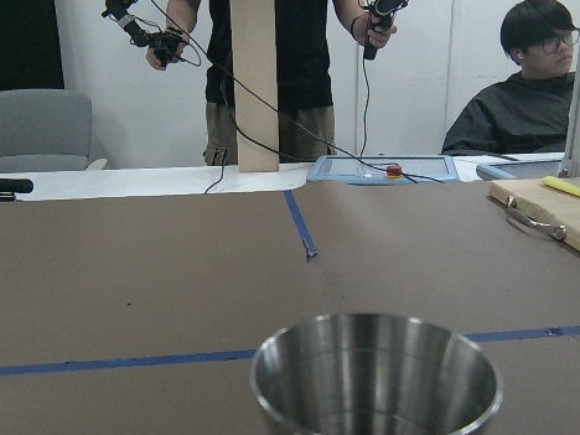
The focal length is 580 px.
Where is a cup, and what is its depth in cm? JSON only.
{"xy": [377, 403], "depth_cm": 14.1}
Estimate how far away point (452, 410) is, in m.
0.129
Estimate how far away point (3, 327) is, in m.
0.391
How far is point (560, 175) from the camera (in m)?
0.753
